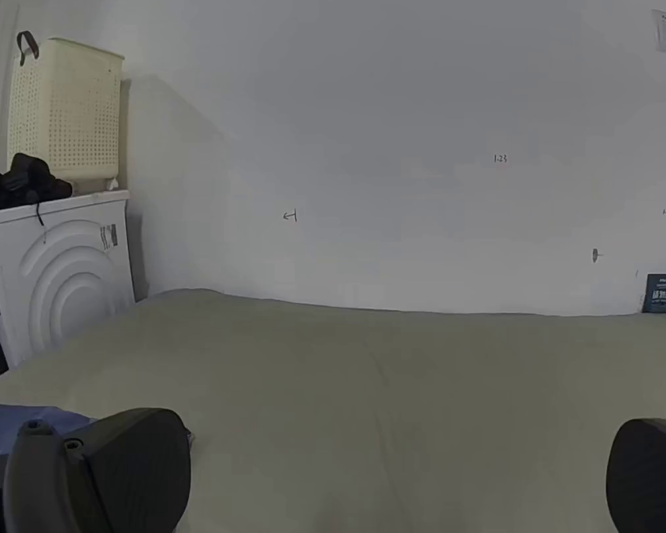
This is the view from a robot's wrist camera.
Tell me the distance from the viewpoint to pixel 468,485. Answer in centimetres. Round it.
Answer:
42 cm.
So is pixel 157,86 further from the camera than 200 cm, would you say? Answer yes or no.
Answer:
No.
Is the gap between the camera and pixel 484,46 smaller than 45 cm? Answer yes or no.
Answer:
No.
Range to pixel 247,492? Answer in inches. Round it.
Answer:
17 in.
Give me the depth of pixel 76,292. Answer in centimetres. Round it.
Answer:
99 cm.
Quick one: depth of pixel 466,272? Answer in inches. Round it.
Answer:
43 in.
